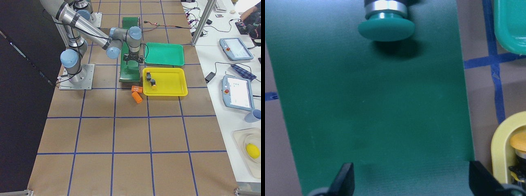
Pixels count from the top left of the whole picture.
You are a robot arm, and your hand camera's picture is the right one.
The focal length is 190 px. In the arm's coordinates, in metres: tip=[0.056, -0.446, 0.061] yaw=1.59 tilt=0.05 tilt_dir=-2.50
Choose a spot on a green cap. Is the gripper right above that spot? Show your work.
Green cap: pixel (386, 26)
Spot straight below the gripper: (410, 166)
Error right in the picture ≈ -0.015 m
Error up in the picture ≈ 0.106 m
Picture right, in the arm's axes = (cos(yaw), sin(yaw)) = (cos(1.59), sin(1.59)) = (-0.019, 1.000)
Picture up, in the arm's axes = (-sin(yaw), cos(yaw)) = (-1.000, -0.019)
Move = error right · picture right + error up · picture up = -0.015 · (-0.019, 1.000) + 0.106 · (-1.000, -0.019) = (-0.106, -0.017) m
New position = tip + move = (0.056, -0.446) + (-0.106, -0.017) = (-0.050, -0.463) m
Length of the move = √((-0.106)² + (-0.017)²) = 0.107 m
Lined up (within 0.02 m)? 0.107 ≥ 0.02, so no
